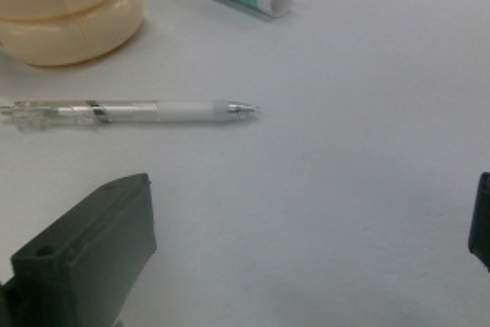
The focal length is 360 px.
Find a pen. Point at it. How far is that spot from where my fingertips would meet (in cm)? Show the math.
Where the fingertips would meet: at (308, 185), depth ≈ 11.2 cm
Pen: at (35, 114), depth ≈ 20.0 cm
Ahead = object depth - fingertip depth = 20.0 - 11.2 = 8.8 cm
Right of the fingertips ≈ -14.4 cm
Down from the fingertips ≈ -3.4 cm
Total distance = √(ahead² + right² + down²) = √(8.8² + (-14.4)² + (-3.4)²) = 17.2 cm
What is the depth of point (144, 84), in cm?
22.6
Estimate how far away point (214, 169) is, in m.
0.17
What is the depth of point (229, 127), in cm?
19.2
